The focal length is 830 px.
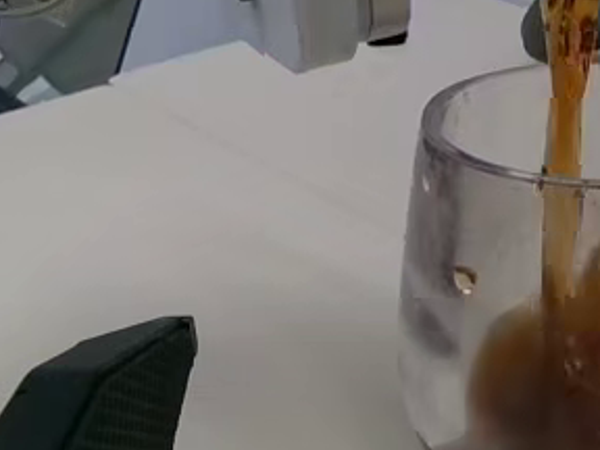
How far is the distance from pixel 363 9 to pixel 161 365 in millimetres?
103

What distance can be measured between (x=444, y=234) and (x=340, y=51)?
1.92 inches

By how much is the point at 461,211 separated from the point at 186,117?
1.533ft

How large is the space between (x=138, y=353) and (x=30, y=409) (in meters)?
0.014

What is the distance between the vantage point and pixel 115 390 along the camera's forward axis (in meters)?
0.078

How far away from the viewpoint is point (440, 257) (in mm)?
150

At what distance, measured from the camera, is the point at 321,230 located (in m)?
0.441

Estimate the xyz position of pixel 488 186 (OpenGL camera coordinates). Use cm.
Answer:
(3.2, 0.6, -13.6)

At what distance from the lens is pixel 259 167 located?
1.688ft

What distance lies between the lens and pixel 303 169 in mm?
506

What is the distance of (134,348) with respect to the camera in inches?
3.36

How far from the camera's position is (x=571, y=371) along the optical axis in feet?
0.450

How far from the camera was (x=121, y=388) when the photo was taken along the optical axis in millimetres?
80

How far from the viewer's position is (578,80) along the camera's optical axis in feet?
0.519

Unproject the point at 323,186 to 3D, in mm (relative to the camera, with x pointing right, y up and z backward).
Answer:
(15, 22, -484)

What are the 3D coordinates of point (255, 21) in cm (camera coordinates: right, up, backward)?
(-0.9, 4.4, -18.1)
